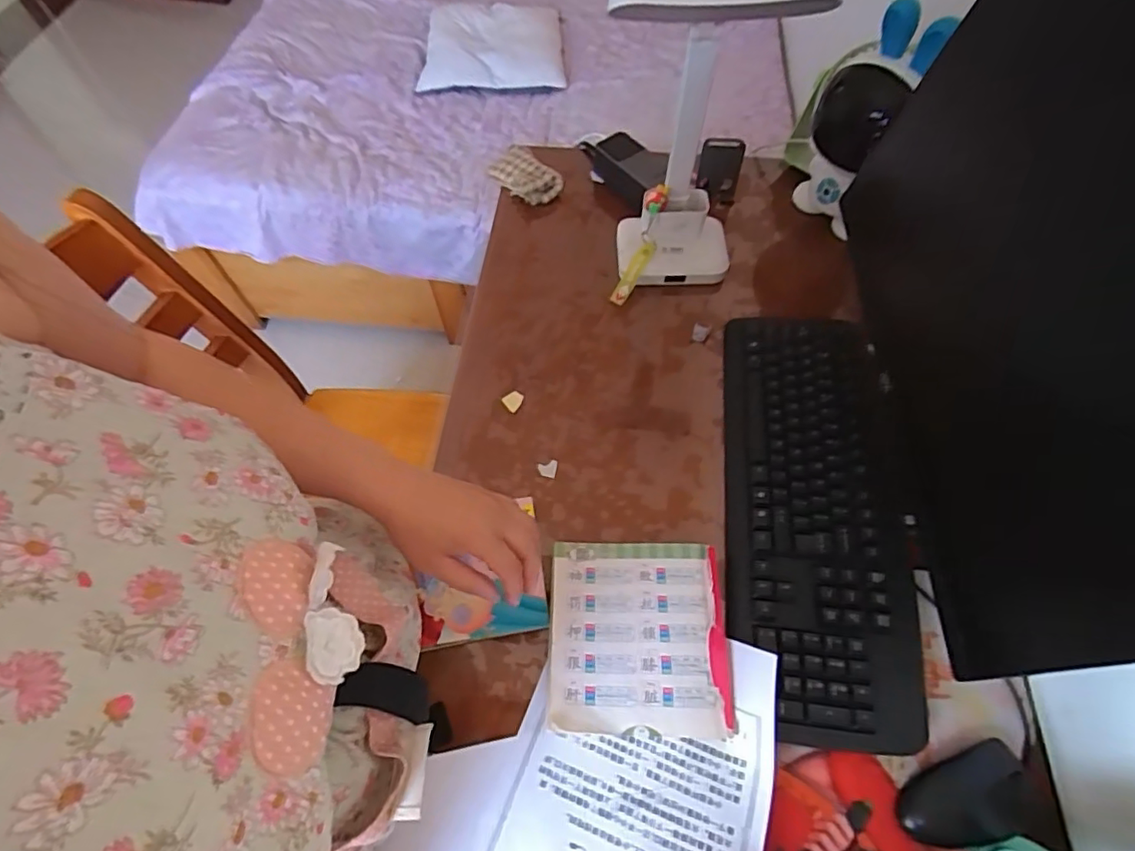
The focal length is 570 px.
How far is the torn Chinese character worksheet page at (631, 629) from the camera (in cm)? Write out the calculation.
Edge pixels: (661, 543), (663, 735)
Real size ≈ 17.3 cm
Size in the image = √((663 − 661)² + (735 − 543)²) = 192 px
Distance = focal length × real size / size in the image = 570 × 17.3 / 192 = 51.4 cm
